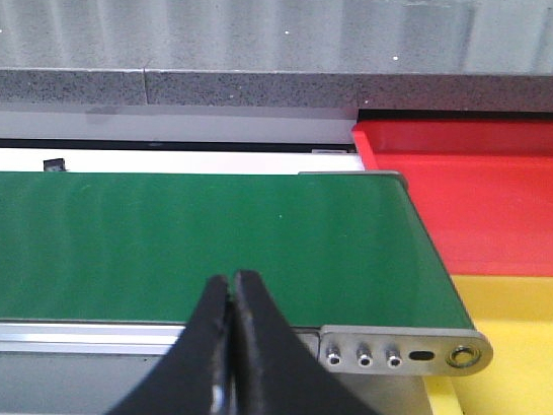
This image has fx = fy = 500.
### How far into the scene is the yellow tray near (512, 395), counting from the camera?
28.3 centimetres

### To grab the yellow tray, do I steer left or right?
right

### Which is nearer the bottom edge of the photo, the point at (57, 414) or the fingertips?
the point at (57, 414)

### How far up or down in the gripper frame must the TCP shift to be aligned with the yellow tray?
14.4 centimetres down

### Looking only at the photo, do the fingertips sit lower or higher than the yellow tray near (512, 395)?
higher

